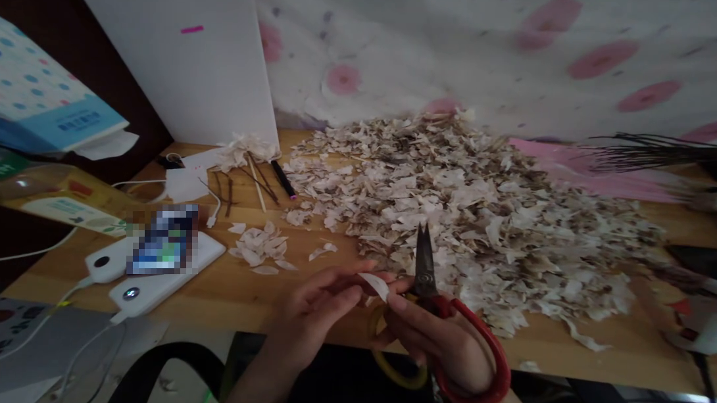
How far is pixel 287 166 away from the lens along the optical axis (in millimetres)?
451

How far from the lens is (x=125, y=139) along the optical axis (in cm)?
28.9

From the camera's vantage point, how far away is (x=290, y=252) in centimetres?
33.5

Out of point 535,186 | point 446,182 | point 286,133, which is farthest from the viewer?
point 286,133

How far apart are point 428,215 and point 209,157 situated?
50.9 cm

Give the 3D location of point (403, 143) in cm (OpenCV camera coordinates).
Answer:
(10.1, -18.2, 50.7)

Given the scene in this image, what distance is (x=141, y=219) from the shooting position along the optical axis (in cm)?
29.2

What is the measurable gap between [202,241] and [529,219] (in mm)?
548

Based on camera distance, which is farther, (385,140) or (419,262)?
(385,140)

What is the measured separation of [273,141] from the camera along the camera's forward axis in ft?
1.403

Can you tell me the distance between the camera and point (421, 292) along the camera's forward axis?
0.207 metres

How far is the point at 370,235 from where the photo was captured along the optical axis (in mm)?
350

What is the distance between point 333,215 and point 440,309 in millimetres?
242

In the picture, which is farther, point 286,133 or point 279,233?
point 286,133

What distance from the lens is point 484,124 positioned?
0.576 m

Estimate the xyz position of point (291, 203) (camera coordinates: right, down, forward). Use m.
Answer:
(-0.135, 0.004, 0.395)

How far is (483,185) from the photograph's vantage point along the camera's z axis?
43.1cm

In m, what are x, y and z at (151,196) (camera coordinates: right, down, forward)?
(-0.426, -0.014, 0.361)

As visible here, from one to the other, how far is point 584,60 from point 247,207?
28.07 inches

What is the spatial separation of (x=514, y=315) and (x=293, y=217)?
0.361 m

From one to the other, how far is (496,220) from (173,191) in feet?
1.941

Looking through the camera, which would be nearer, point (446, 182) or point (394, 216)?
point (394, 216)

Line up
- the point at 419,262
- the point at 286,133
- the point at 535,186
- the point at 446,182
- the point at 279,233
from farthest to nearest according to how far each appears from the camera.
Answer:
1. the point at 286,133
2. the point at 535,186
3. the point at 446,182
4. the point at 279,233
5. the point at 419,262
